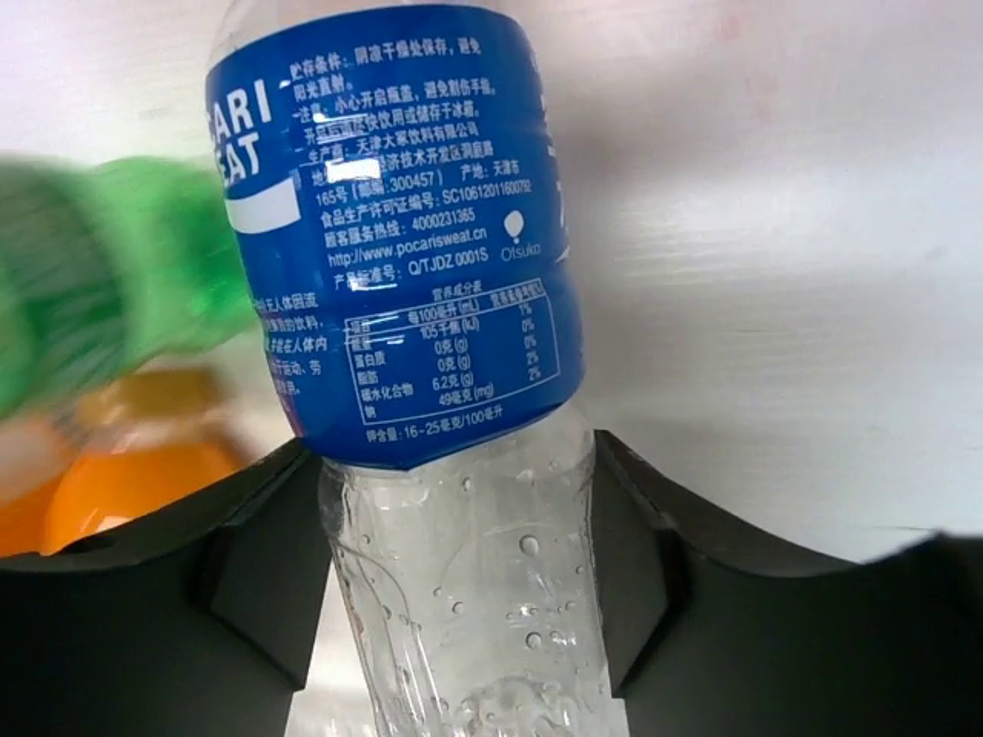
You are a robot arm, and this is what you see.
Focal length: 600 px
For the longest reach from an image edge to the green bottle seen at 120,267, should the arm enter from the right or left edge? Answer: right
Which side of the blue-labelled bottle seen at 387,157 would I tap, right or left as seen in the image, to move it closer to the green bottle seen at 120,267? Answer: right
Judging sizes from this photo as if everything were the same distance away, would you overestimate or underestimate the size of the blue-labelled bottle seen at 387,157 relative to the green bottle seen at 120,267? Answer: overestimate
